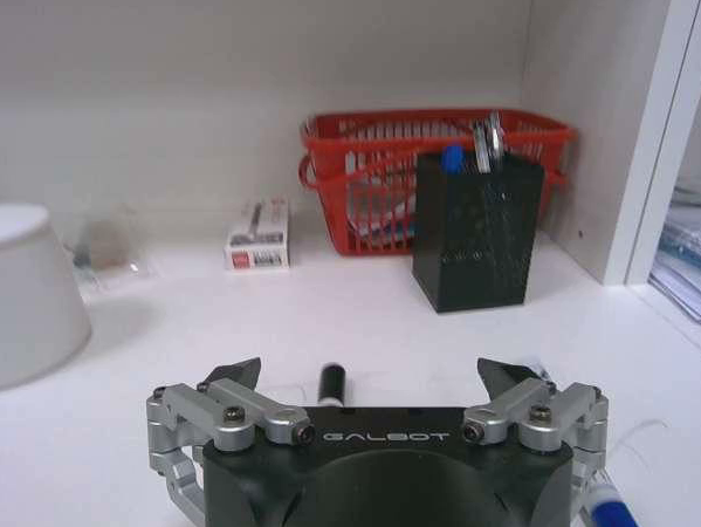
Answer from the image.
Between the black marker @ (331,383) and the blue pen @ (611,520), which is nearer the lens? The blue pen
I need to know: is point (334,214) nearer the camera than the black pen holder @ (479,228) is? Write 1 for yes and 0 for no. 0
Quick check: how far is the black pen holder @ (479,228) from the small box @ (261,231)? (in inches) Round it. 9 in
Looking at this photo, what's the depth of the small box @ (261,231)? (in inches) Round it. 18 in
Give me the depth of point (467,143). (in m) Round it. 0.37 m
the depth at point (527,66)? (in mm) 517 mm
